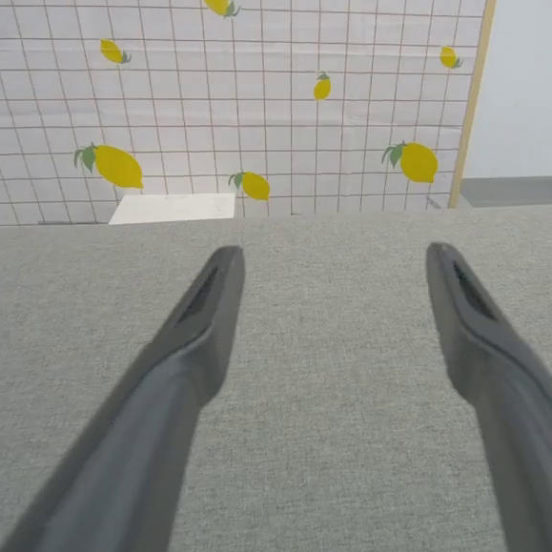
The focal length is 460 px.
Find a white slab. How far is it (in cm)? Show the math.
Pixel: (141, 207)
Opposite edges: (116, 210), (235, 204)
Span in pixels = √((235 - 116)² + (210 - 204)²) = 119 px
Actual span ≈ 21.9 cm
Distance from the camera = focal length · actual span / span in pixels = 460 · 21.9 / 119 = 84.7 cm
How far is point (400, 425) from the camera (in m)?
0.231
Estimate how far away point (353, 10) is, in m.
0.776
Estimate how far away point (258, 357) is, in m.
0.267
